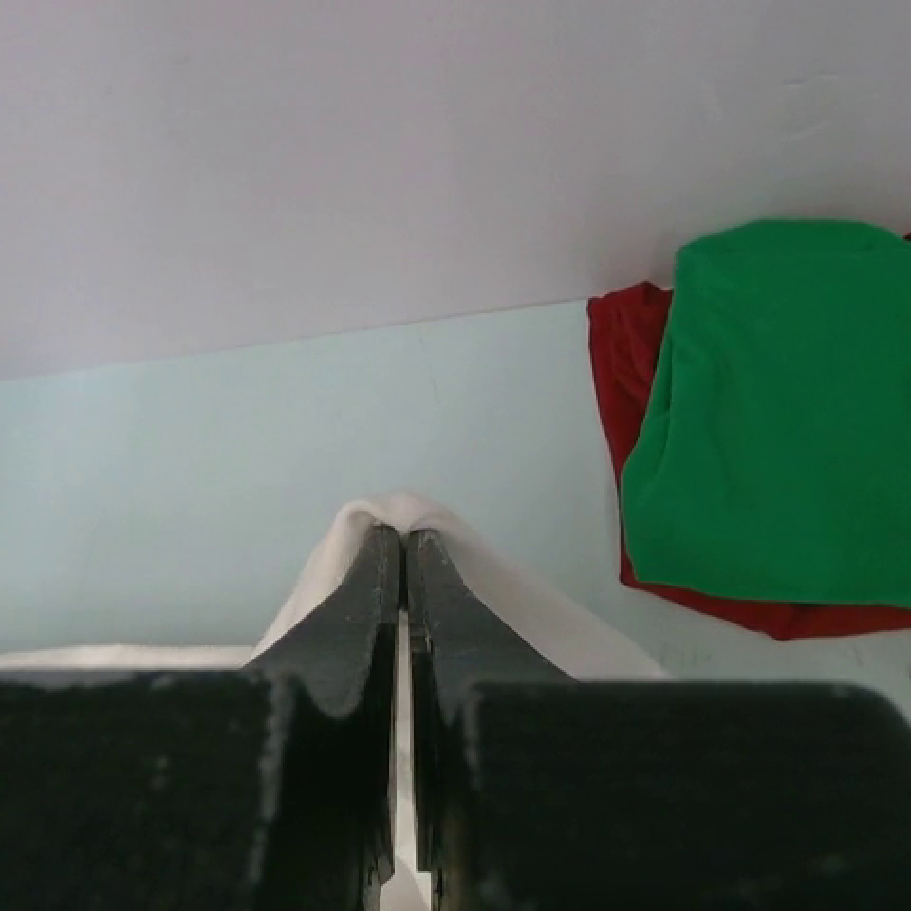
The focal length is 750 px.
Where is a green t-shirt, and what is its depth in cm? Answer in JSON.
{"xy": [820, 420], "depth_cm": 30.6}
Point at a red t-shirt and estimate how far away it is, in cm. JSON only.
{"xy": [631, 363], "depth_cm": 42.6}
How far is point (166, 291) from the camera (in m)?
0.525
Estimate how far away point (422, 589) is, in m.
0.107
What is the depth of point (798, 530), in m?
0.291
